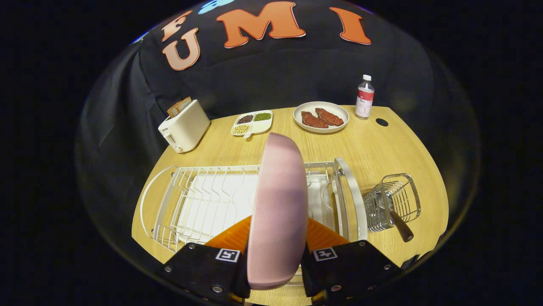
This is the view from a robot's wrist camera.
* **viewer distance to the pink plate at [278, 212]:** 8 centimetres
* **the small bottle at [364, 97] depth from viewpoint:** 35 centimetres
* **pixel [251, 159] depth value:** 38 centimetres
